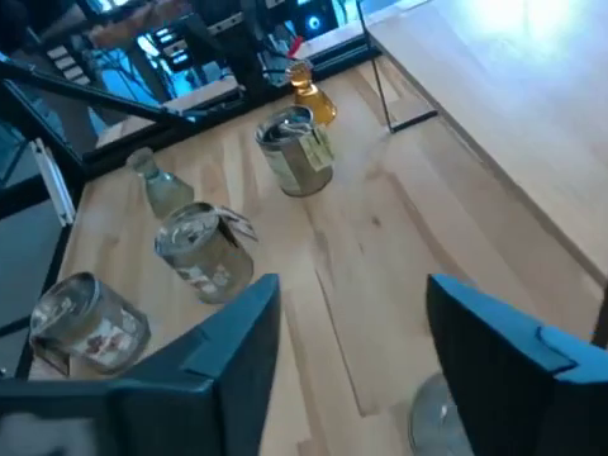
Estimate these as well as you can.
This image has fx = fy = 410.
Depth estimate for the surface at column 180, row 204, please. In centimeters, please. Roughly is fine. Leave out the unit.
62
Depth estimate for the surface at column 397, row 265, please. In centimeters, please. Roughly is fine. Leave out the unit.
42
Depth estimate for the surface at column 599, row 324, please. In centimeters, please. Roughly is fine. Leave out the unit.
21
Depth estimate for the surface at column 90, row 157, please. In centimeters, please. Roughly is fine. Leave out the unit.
78
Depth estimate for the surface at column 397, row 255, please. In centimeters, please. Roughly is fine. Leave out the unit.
43
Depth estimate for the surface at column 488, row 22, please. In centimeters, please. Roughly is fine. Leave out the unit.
40
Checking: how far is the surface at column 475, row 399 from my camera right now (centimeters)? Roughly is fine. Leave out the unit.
8
